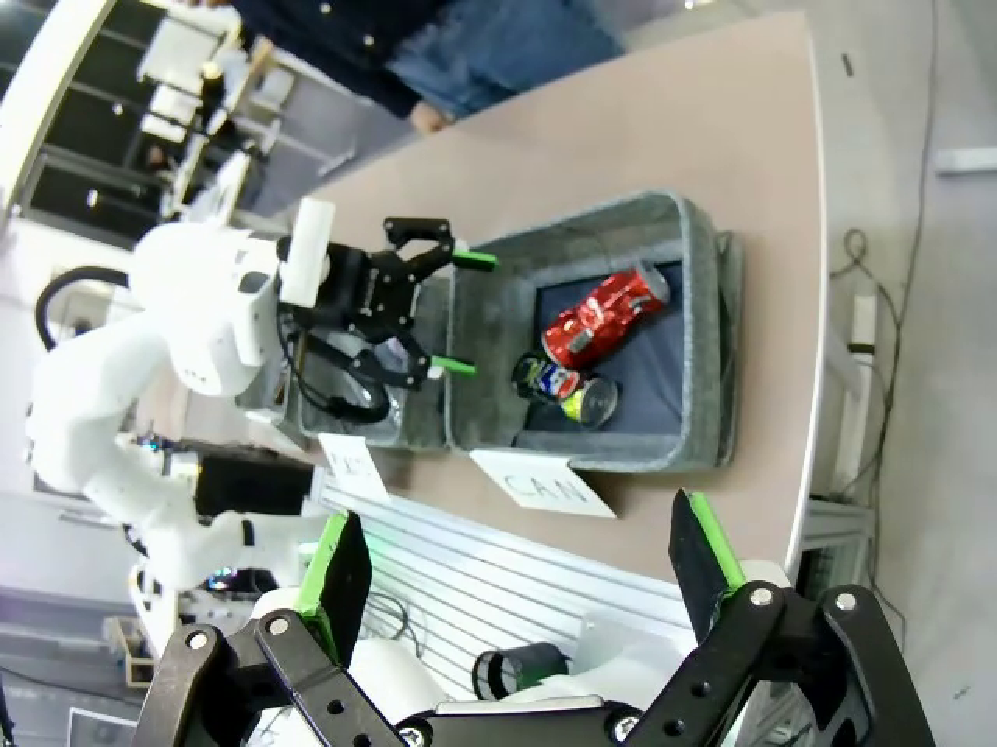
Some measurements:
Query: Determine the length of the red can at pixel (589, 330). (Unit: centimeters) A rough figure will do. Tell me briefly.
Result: Best guess, 14 centimeters.
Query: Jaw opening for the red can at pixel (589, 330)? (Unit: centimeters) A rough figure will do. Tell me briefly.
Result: Probably around 5 centimeters.
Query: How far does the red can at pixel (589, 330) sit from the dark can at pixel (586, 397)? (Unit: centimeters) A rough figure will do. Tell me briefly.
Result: 6 centimeters
